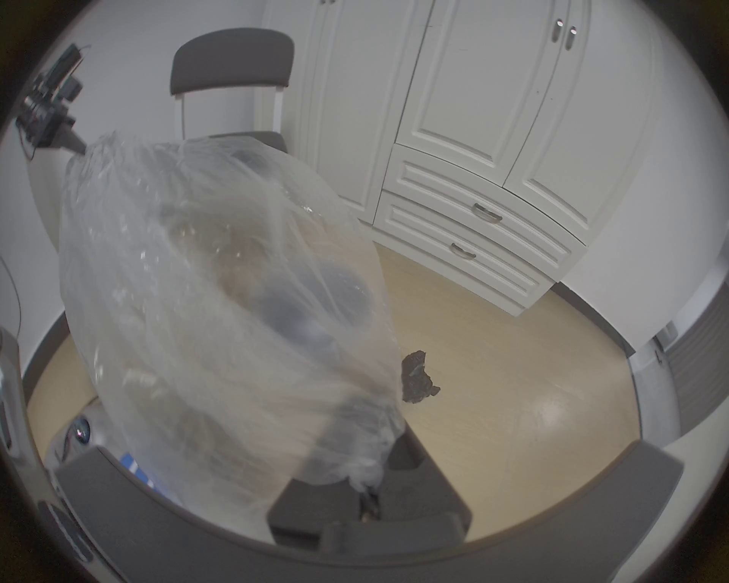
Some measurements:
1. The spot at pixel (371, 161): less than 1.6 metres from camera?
yep
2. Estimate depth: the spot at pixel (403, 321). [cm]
about 65.0 centimetres
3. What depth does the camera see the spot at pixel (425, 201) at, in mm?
about 675 millimetres
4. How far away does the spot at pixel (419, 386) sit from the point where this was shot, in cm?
about 36.5 centimetres
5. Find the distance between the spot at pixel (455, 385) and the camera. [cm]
about 53.0 centimetres
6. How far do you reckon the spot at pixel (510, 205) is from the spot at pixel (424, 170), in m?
about 0.315 metres
